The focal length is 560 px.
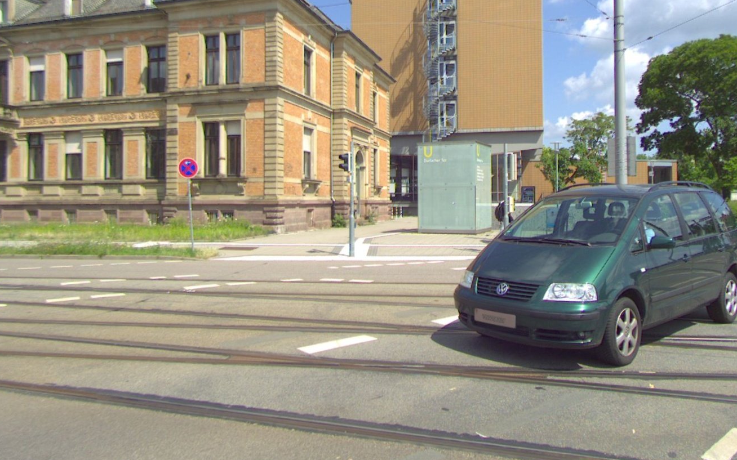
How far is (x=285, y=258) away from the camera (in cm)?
1667

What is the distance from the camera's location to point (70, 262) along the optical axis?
50.1ft

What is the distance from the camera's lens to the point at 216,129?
27104mm

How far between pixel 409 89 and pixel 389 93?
1.96 metres

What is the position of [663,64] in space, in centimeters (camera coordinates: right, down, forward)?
(3596, -1941, 6660)

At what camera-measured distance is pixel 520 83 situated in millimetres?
48666

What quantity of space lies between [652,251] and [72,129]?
3122cm

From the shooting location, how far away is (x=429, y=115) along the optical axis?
49.6 meters

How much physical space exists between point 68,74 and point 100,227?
31.9ft

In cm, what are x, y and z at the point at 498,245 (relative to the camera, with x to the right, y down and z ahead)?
(148, 17, 635)

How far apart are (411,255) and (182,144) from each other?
14845mm

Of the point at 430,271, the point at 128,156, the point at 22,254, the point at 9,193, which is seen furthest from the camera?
the point at 9,193

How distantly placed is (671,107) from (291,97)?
181 ft

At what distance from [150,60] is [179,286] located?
21.8 m

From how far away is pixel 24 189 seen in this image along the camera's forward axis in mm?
30973

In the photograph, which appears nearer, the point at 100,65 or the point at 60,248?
the point at 60,248

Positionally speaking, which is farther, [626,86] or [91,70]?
[91,70]

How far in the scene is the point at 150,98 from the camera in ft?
92.0

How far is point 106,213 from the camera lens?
96.6 ft

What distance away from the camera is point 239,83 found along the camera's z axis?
25.8 metres

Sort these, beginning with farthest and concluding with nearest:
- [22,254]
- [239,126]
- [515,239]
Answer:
[239,126], [22,254], [515,239]

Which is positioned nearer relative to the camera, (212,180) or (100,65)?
(212,180)

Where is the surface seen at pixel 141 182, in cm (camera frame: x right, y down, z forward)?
(-1161, -237, 2854)
